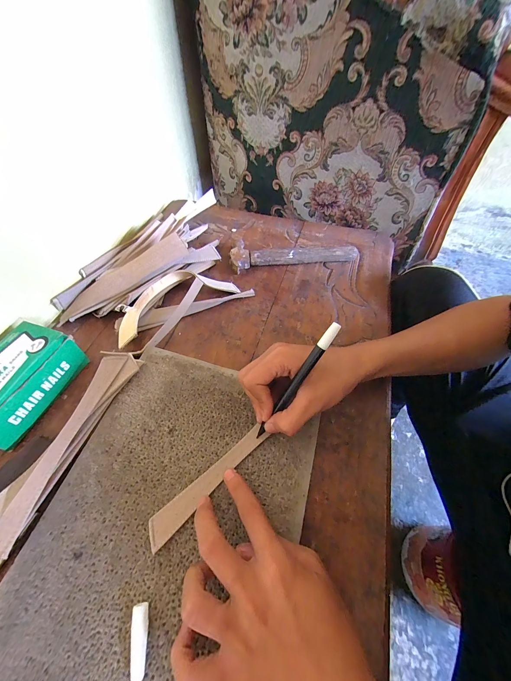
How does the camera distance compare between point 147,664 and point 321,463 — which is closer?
point 147,664

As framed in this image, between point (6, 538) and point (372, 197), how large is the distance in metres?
0.640

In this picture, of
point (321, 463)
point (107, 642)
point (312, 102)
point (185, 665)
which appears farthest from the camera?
point (312, 102)

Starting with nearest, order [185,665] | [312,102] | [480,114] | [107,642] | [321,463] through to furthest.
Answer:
[185,665]
[107,642]
[321,463]
[480,114]
[312,102]

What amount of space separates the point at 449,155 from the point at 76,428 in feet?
2.009

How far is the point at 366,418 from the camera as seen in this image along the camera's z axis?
30.2cm

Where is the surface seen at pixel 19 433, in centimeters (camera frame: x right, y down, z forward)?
(-24.1, 9.5, 27.1)

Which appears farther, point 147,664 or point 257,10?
point 257,10

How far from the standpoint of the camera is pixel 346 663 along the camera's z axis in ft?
0.527

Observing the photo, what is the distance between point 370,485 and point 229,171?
627 mm

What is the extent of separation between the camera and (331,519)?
0.245 metres

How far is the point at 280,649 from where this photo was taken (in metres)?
0.162

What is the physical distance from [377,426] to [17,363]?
0.391 metres

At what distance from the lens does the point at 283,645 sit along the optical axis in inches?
6.37

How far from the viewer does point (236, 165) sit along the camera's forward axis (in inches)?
21.87

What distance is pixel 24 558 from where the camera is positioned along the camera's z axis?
8.36 inches

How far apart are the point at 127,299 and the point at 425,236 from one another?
1.715ft

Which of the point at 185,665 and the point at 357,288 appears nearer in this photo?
the point at 185,665

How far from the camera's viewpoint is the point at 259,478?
0.814 ft

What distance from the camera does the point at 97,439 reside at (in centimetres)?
26.6

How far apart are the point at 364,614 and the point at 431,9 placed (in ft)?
2.078

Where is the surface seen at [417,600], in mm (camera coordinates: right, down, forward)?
(306, 491, 500)

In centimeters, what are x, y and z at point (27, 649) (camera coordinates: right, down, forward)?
(-15.9, 21.5, 18.5)
